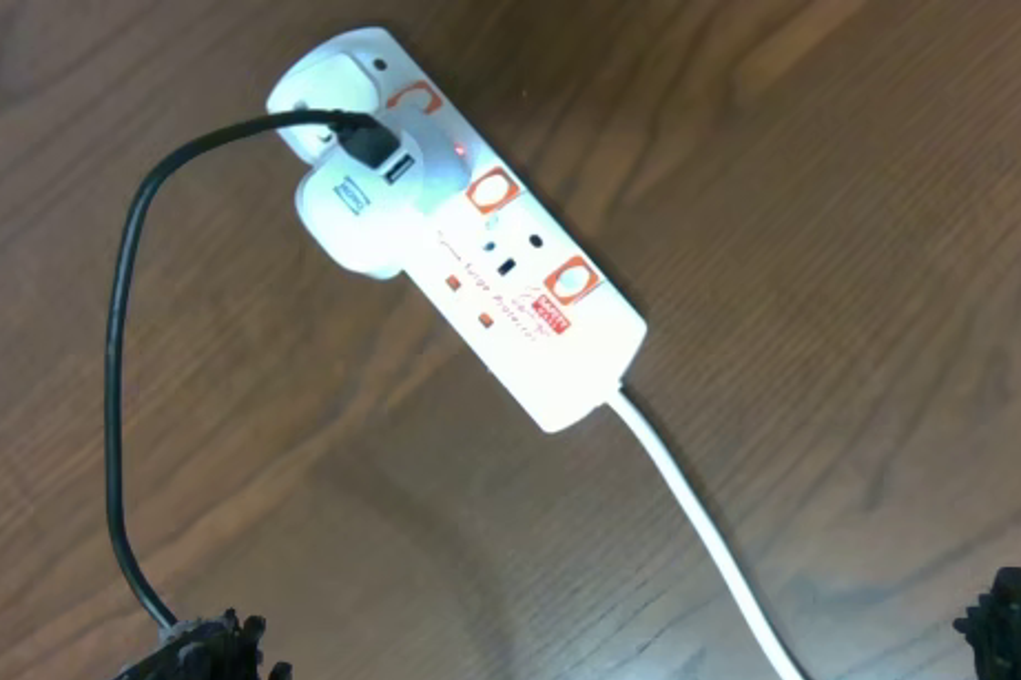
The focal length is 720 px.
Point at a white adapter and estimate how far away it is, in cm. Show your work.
Pixel: (435, 218)
Edges: (290, 69), (597, 406)
Size in the image = sqrt((597 - 290)^2 + (406 - 69)^2) = 456 px
True size: about 20.5 cm
Depth = focal length * true size / size in the image = 720 * 20.5 / 456 = 32.4 cm
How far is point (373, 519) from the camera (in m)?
0.346
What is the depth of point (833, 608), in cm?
32.7
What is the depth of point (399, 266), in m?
0.316
